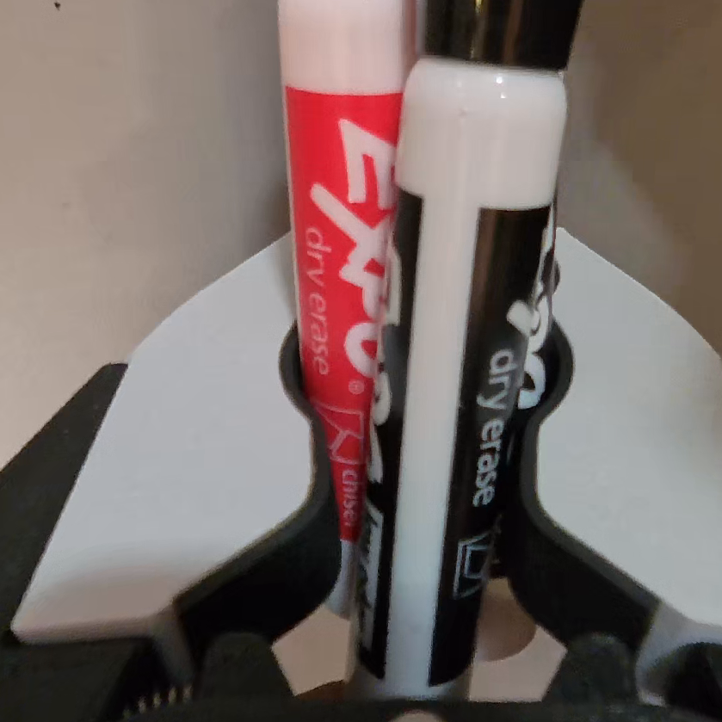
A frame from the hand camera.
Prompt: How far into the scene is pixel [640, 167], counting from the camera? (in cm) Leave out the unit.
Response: 14.7

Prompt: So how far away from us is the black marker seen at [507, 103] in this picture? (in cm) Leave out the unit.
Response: 6.1

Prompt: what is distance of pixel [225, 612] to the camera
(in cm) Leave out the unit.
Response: 7.1

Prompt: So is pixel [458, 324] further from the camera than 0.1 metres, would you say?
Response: No.

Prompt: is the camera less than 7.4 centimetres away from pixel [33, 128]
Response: No.

